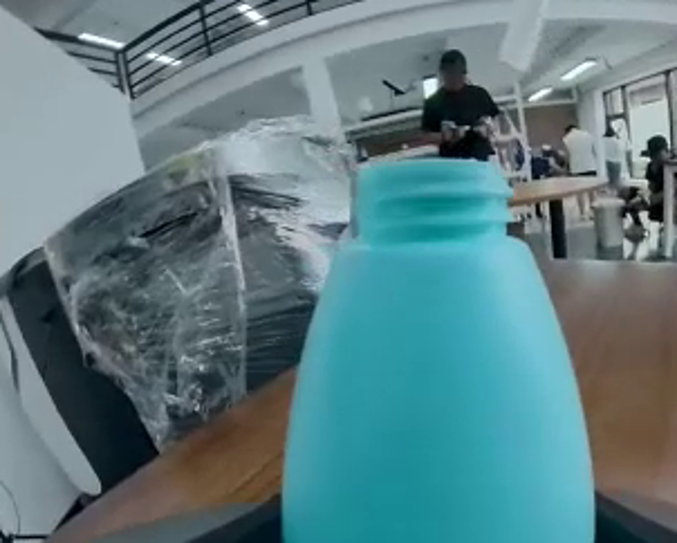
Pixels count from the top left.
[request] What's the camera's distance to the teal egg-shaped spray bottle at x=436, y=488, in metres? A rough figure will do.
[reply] ~0.04 m
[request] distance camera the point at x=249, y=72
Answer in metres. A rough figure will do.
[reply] ~3.62 m
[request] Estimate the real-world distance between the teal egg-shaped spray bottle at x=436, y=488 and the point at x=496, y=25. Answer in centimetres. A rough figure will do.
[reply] ~407 cm
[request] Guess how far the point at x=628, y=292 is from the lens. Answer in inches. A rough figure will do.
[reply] ~11 in
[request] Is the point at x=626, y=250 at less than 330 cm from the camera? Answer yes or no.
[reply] yes
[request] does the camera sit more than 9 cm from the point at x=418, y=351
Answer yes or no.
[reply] no
